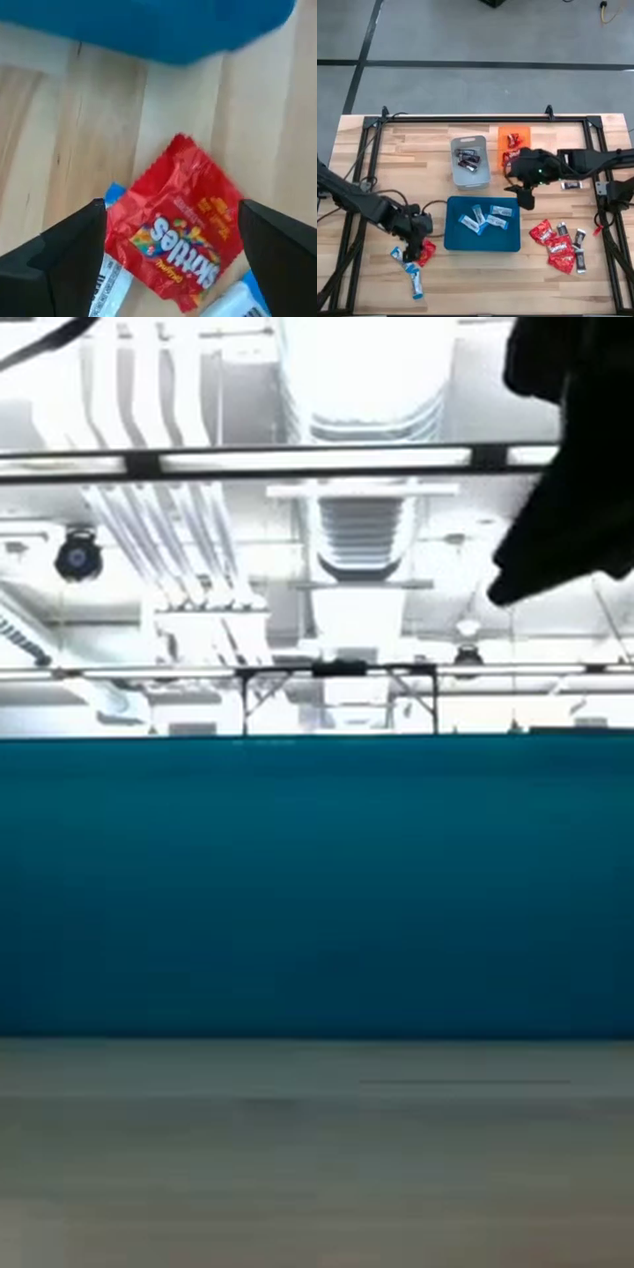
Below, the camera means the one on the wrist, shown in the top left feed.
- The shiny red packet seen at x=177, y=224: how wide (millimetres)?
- Approximately 72 mm.
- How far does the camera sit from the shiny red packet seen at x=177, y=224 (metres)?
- About 0.145 m from the camera.
